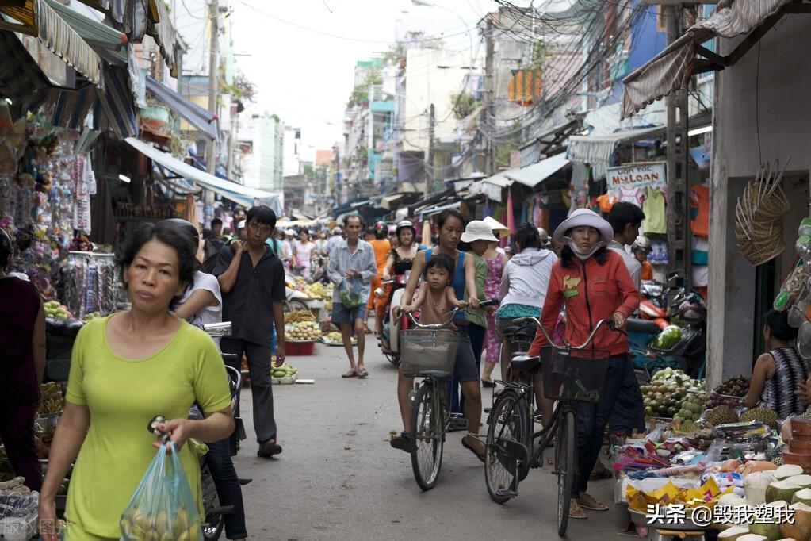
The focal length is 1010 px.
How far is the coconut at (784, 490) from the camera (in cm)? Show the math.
Edge pixels: (766, 489), (802, 489)
Physical size ≈ 17.7 cm
Size in pixels = 802 - 766 = 36 px
Distance from the camera = focal length · physical size / size in pixels = 1010 · 17.7 / 36 = 496.6 cm
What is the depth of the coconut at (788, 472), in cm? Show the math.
Edge pixels: (773, 476), (802, 468)
Physical size ≈ 15.9 cm
Size in pixels = √((802 - 773)² + (476 - 468)²) = 30 px
Distance from the camera = focal length · physical size / size in pixels = 1010 · 15.9 / 30 = 535.3 cm
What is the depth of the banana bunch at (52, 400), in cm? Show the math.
Edge pixels: (51, 381), (51, 414)
Physical size ≈ 23.3 cm
Size in pixels = 414 - 381 = 33 px
Distance from the camera = focal length · physical size / size in pixels = 1010 · 23.3 / 33 = 713.1 cm
